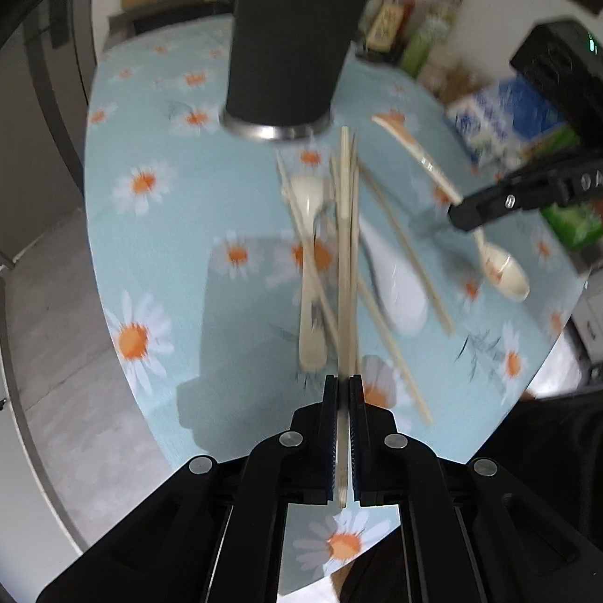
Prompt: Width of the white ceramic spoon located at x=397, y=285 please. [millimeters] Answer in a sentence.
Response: To fit around the white ceramic spoon located at x=397, y=285, the fingers should spread 28 mm.

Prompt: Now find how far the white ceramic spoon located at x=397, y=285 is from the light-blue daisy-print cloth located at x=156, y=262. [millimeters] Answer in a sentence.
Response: The distance from the light-blue daisy-print cloth located at x=156, y=262 to the white ceramic spoon located at x=397, y=285 is 167 mm.

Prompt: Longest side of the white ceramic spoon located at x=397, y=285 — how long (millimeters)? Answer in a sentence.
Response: At full length, the white ceramic spoon located at x=397, y=285 measures close to 84 mm.

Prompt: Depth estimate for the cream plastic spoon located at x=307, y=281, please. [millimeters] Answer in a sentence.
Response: Measured from the camera, the cream plastic spoon located at x=307, y=281 is 192 mm away.

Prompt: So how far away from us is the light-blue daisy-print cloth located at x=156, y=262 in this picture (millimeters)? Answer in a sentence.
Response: The scene depth at the light-blue daisy-print cloth located at x=156, y=262 is 167 mm.

